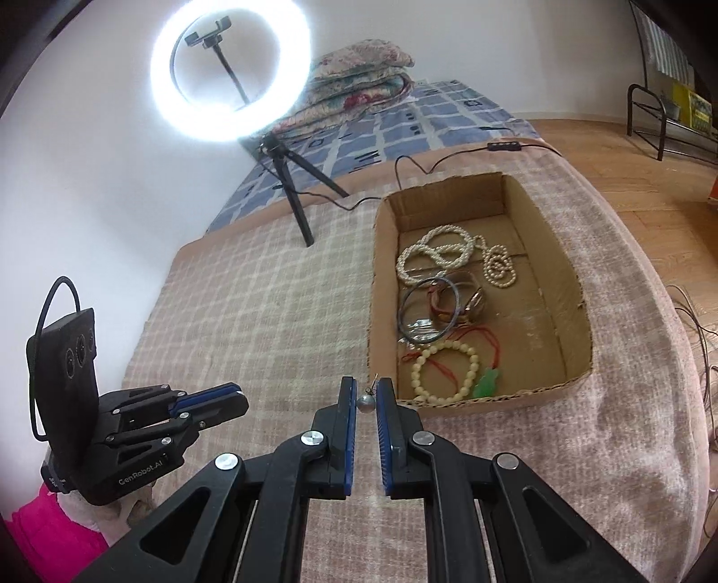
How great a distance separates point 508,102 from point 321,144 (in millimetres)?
1201

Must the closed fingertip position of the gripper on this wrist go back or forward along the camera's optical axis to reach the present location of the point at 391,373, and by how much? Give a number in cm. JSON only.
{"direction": "forward", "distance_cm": 10.7}

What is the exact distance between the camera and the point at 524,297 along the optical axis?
24.5 centimetres

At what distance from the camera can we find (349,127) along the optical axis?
2.847 ft

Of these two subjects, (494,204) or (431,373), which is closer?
(431,373)

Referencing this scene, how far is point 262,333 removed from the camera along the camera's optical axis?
0.362 m

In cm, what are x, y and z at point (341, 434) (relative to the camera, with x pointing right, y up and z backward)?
(-0.6, -3.9, -8.3)

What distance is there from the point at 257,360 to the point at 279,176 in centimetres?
29.2

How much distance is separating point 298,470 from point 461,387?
0.616 feet

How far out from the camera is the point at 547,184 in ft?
1.061

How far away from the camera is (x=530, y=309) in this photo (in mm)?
234

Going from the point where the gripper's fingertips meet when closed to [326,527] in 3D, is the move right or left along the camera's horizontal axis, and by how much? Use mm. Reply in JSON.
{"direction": "left", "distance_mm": 32}

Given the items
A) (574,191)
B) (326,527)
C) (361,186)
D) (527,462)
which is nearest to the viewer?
(527,462)

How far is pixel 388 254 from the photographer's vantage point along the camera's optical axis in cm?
30.7

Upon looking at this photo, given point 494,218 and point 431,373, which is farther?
point 494,218

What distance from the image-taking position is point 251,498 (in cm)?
6.4

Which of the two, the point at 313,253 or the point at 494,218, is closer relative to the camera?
the point at 494,218

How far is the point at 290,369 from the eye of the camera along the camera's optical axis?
0.310 meters

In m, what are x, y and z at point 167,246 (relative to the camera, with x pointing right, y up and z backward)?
(-0.569, 0.194, -0.652)

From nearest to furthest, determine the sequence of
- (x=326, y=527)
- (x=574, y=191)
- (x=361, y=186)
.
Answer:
(x=326, y=527) → (x=574, y=191) → (x=361, y=186)

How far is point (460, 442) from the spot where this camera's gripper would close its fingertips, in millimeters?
131

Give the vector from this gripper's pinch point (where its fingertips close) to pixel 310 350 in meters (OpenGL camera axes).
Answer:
(-0.059, -0.007, -0.186)

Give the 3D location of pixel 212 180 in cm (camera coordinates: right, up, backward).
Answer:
(-55.1, 49.0, -83.3)

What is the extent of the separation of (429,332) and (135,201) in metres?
0.818

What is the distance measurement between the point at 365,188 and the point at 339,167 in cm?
21.9

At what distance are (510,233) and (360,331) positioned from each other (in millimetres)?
216

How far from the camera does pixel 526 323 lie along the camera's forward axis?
227 mm
